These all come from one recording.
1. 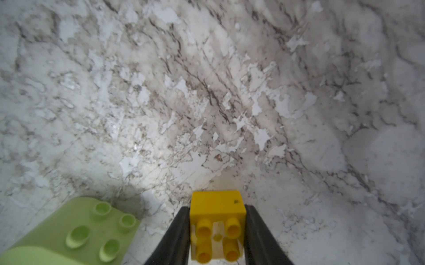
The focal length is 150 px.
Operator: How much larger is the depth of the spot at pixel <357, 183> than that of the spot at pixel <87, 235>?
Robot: Roughly 3.5 centimeters.
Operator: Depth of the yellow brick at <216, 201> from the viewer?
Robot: Roughly 9.0 centimeters.
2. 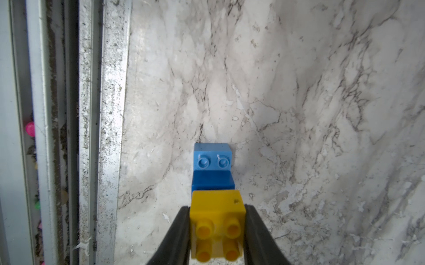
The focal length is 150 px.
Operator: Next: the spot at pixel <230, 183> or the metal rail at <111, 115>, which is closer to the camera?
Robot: The spot at pixel <230, 183>.
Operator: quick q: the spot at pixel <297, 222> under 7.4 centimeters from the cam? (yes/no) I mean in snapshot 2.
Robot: No.
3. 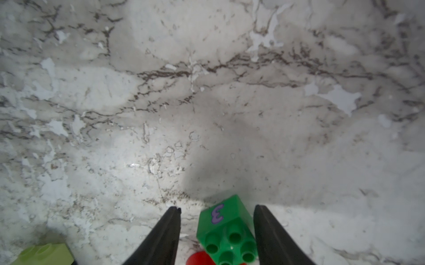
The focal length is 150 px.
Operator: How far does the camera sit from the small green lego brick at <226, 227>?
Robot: Roughly 8.4 centimeters.
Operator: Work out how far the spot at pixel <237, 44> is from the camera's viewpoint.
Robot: Roughly 8.4 centimeters.
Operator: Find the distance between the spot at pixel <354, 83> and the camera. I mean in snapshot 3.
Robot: Roughly 8.7 centimeters.
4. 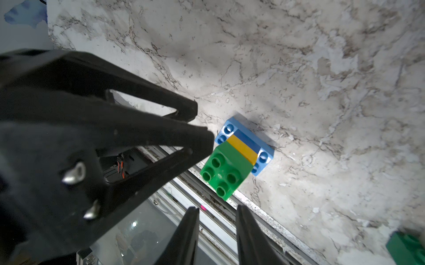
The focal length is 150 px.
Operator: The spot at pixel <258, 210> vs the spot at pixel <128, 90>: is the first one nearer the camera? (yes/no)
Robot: No.
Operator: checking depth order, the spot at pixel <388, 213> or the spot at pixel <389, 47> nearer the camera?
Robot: The spot at pixel <389, 47>.
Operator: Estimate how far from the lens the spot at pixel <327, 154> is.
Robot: Roughly 15.4 centimeters.
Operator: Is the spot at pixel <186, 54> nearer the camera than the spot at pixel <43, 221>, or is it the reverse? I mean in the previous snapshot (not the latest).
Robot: The spot at pixel <186, 54>.
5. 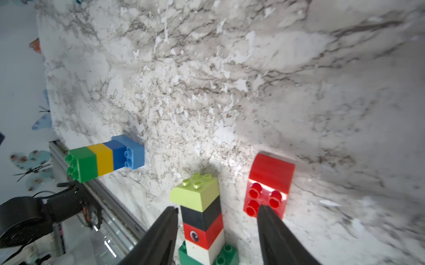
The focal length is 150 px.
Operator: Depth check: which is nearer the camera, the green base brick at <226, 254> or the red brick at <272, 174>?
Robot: The red brick.
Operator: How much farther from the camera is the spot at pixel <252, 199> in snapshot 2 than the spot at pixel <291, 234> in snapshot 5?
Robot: 9.1 centimeters.
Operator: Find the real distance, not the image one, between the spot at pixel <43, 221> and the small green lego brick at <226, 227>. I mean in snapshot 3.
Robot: Roughly 15.1 centimeters.
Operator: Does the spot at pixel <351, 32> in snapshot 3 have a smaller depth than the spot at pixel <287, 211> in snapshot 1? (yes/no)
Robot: Yes.
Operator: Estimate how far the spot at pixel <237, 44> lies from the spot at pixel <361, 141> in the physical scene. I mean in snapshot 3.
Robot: Roughly 9.7 centimeters.
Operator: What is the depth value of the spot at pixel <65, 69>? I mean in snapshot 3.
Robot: Roughly 9.1 centimeters.
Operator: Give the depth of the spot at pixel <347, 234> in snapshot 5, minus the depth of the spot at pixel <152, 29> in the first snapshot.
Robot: 3.5 centimeters.
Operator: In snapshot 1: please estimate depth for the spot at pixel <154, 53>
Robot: Roughly 7.9 centimeters.
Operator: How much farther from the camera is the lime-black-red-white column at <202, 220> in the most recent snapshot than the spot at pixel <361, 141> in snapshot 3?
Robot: 5.0 centimeters.
